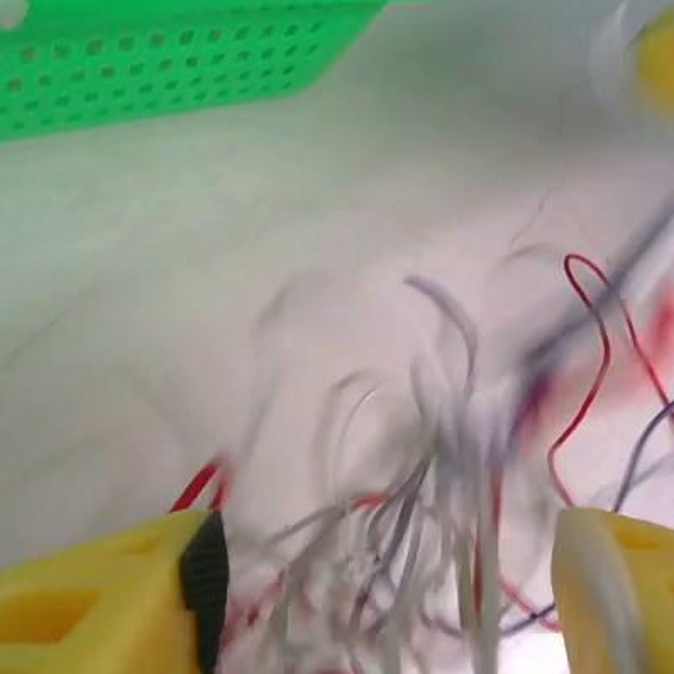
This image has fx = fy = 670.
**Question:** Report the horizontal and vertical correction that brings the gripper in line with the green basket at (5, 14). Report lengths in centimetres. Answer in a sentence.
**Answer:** The alignment correction needed for the green basket at (5, 14) in the tool frame is 6.2 cm to the left and 6.6 cm up.

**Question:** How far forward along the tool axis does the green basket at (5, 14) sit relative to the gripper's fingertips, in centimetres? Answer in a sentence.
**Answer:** The approach-axis offset between the TCP and the green basket at (5, 14) is 4.6 cm.

